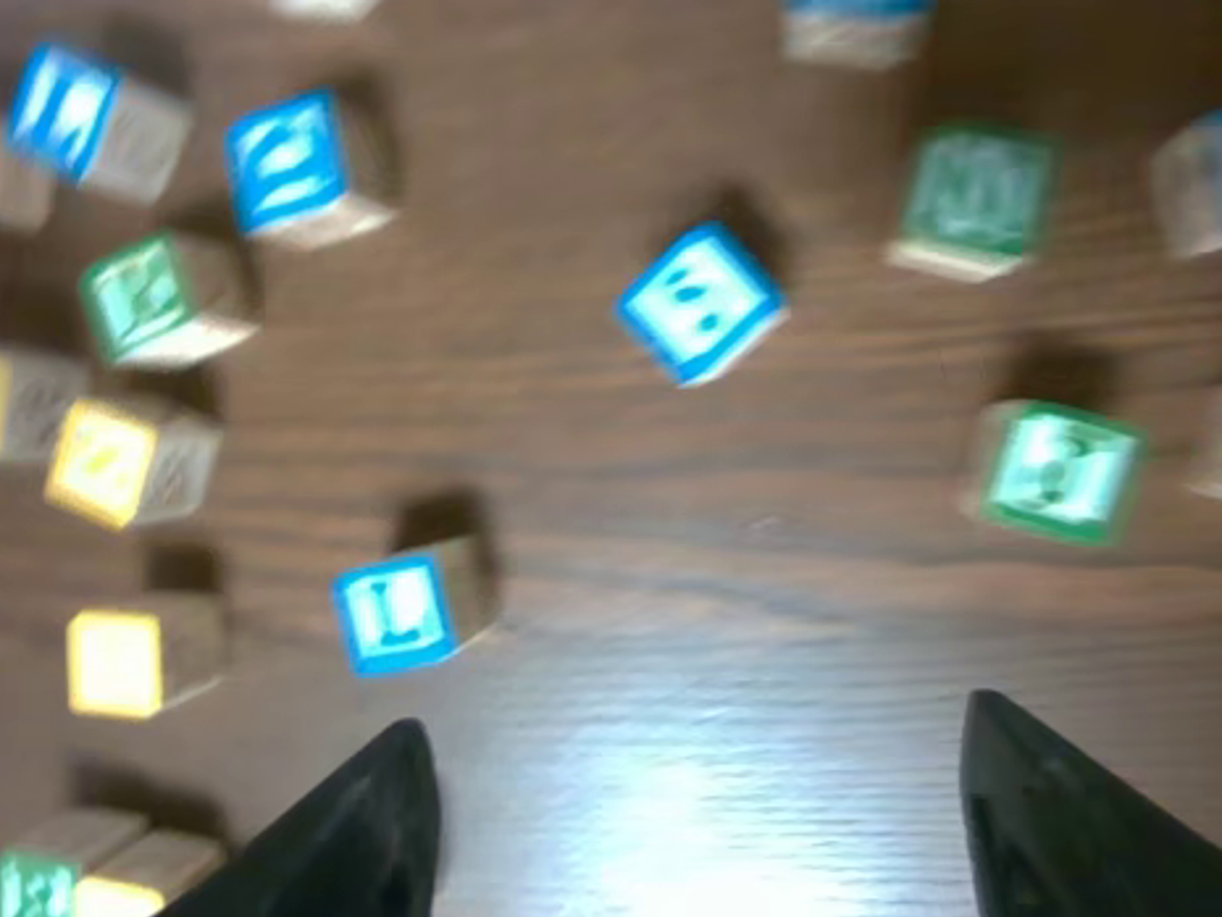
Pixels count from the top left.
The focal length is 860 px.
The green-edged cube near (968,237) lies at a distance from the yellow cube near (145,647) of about 263 millimetres.
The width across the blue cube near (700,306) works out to 35 millimetres.
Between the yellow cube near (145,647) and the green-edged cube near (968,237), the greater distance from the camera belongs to the yellow cube.
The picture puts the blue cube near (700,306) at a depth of 220 millimetres.
